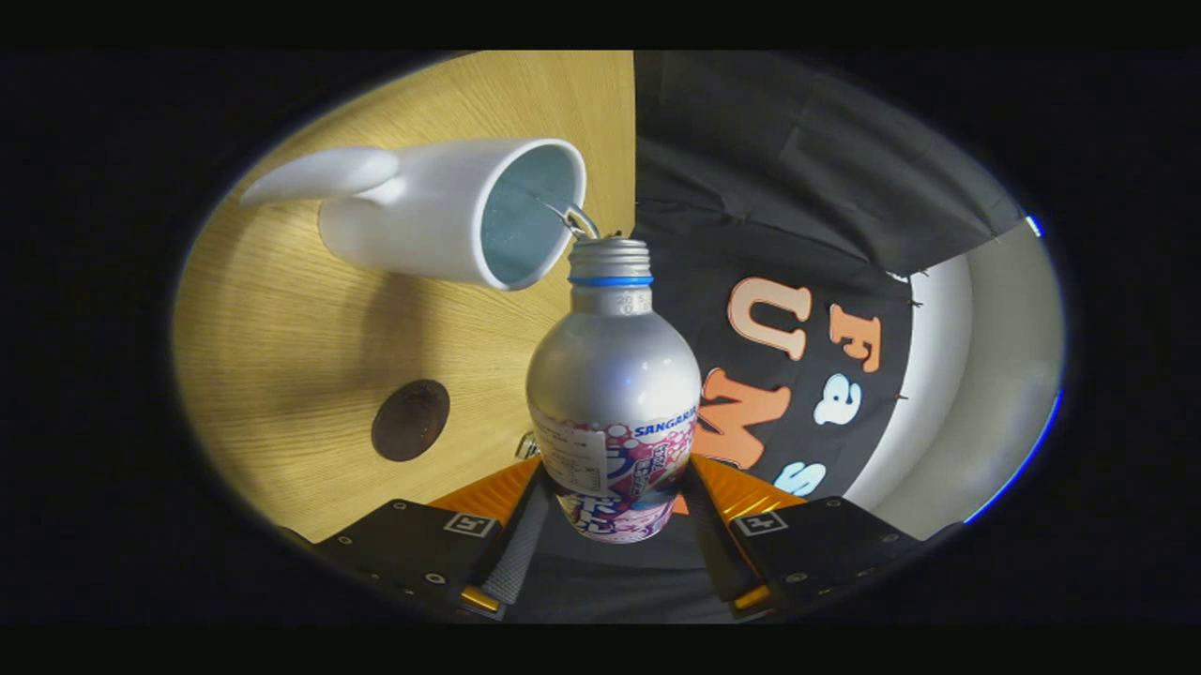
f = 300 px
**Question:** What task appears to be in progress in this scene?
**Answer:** Liquid is being poured from a bottle into a white mug.

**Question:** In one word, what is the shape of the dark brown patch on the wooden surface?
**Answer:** Round

**Question:** Would the silver aluminium juice bottle @ column 614, row 394 make it through a 10cm-wide passage? Answer in JSON.
**Answer:** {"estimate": true}

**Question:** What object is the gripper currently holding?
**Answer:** A silver metal bottle

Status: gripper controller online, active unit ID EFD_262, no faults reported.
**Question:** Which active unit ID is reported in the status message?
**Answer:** The reported active unit ID is EFD_262.

